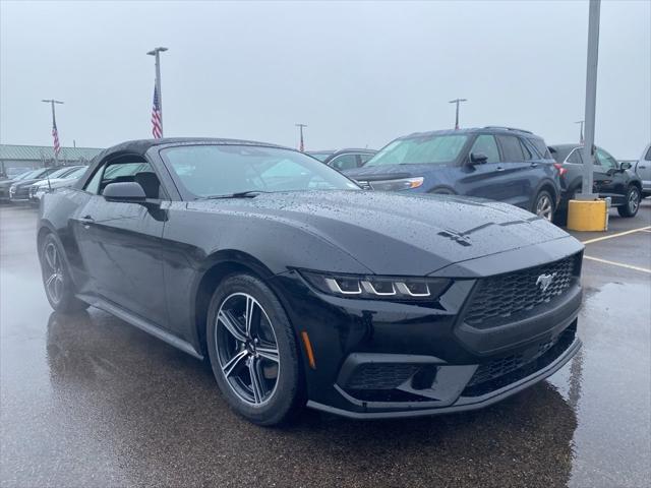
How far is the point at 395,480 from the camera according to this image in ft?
7.22

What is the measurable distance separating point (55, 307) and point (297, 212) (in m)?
3.22

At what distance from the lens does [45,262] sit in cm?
496

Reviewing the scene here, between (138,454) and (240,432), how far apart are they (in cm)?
47

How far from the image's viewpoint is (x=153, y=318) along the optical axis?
3.32 m

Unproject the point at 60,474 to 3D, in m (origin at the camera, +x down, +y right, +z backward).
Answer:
(0.98, -1.13, -2.28)

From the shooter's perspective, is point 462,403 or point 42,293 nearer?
point 462,403

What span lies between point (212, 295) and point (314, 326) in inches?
33.0

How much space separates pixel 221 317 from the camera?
9.01ft

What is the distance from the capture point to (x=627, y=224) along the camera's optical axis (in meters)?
11.1

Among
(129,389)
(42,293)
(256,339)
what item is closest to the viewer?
(256,339)

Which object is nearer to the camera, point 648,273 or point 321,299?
point 321,299

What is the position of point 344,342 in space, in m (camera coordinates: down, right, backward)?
(0.40, 0.08, -2.18)

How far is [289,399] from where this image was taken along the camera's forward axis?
241 cm

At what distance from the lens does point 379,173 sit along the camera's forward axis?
24.0 ft

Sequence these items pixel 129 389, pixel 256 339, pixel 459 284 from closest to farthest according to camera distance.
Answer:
pixel 459 284, pixel 256 339, pixel 129 389

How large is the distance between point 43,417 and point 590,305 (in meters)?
4.33

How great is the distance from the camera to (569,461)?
232cm

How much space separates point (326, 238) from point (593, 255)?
6088 millimetres

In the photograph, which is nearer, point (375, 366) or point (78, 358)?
point (375, 366)

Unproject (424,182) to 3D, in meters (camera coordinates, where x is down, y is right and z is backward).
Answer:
(-0.80, 1.28, -6.93)

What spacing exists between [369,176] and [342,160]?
203 inches

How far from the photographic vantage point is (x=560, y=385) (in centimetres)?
308
